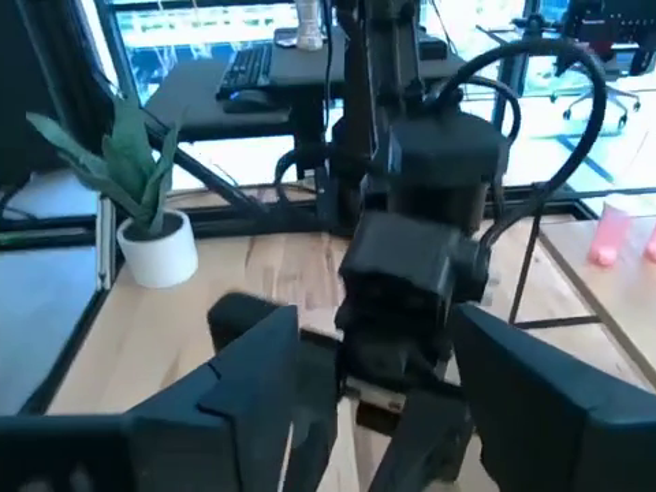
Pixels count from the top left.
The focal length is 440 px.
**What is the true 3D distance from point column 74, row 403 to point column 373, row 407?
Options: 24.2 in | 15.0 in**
15.0 in

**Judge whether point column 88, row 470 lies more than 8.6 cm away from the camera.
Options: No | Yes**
No

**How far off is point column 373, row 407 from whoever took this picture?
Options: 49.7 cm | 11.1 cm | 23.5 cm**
23.5 cm

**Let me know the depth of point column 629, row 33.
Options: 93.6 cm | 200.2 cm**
200.2 cm

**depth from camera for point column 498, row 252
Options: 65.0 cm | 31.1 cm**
65.0 cm

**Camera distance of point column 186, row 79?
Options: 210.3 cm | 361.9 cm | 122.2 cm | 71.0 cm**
122.2 cm

